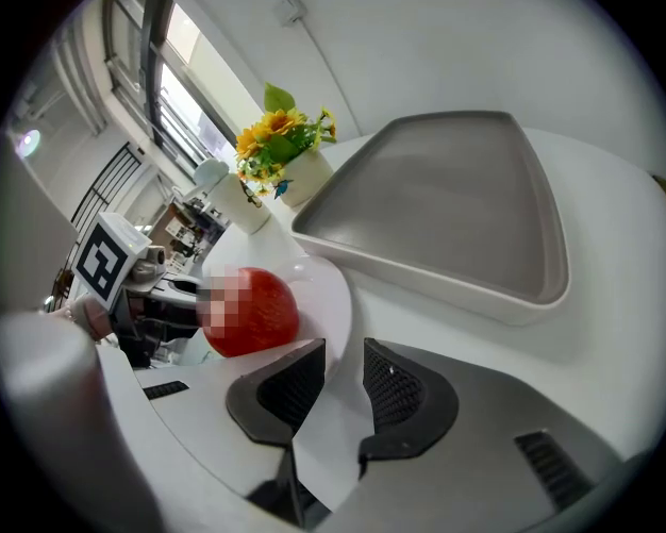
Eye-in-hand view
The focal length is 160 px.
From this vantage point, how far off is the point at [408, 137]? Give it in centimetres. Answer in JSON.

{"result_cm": 22.7}

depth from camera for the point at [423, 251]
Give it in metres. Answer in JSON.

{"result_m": 0.118}

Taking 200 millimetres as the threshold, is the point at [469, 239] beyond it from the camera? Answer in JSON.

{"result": false}

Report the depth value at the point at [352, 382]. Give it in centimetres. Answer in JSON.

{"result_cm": 10.7}

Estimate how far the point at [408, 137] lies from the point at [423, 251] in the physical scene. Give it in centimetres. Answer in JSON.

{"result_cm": 25.6}

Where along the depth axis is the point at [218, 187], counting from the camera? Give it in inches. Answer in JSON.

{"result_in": 10.1}

